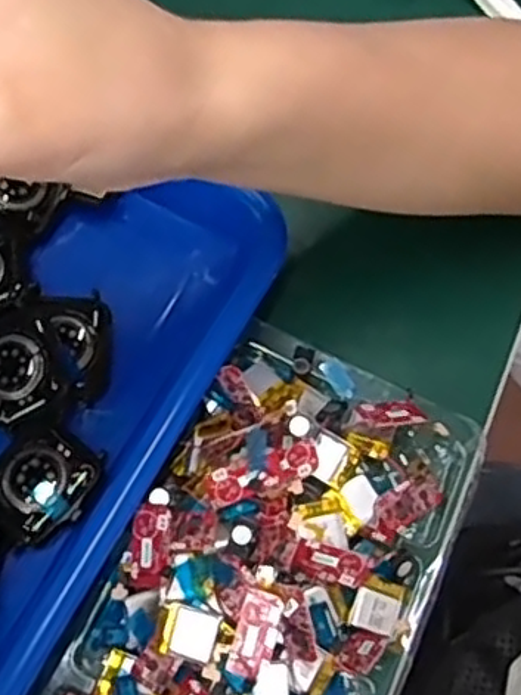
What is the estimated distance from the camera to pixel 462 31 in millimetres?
293

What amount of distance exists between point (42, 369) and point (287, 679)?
146 mm

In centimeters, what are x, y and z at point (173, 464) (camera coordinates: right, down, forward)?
(-3.4, 4.6, 33.2)

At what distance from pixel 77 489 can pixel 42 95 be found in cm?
17.8

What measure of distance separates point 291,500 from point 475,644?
0.525ft

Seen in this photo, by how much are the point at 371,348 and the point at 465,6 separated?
18.8 centimetres

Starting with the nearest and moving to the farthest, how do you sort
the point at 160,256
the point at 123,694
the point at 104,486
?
the point at 123,694
the point at 104,486
the point at 160,256

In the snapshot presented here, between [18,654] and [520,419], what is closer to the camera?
[18,654]

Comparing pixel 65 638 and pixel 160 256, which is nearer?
pixel 65 638

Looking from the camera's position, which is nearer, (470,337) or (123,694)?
(123,694)

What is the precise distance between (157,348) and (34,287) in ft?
0.182

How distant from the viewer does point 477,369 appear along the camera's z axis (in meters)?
0.373

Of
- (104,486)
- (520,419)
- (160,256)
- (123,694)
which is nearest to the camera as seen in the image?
(123,694)

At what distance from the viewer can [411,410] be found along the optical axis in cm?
34.3

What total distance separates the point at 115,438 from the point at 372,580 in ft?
0.371

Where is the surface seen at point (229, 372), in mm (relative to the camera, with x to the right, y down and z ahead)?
(-12, 10, 325)

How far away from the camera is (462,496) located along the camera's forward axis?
34.0 cm

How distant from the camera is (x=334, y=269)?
15.33 inches

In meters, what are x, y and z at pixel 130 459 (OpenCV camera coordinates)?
(-0.050, 0.044, 0.328)

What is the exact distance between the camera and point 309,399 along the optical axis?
35.0 cm

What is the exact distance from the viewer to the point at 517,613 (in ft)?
1.373

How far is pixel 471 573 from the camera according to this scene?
448 mm

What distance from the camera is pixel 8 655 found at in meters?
0.302
